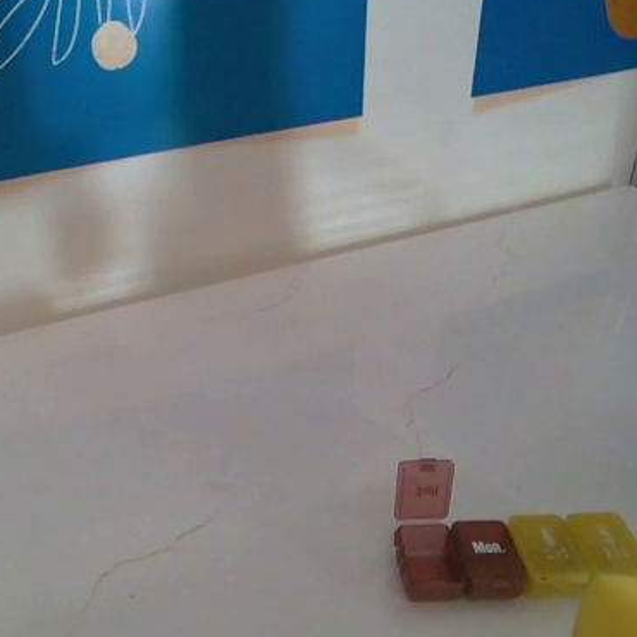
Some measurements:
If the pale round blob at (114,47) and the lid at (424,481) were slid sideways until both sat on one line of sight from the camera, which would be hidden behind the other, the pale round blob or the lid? the pale round blob
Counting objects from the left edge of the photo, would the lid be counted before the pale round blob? no
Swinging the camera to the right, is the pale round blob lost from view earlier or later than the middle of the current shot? earlier
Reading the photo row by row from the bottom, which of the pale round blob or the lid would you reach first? the lid
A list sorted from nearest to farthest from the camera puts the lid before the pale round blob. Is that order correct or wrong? correct
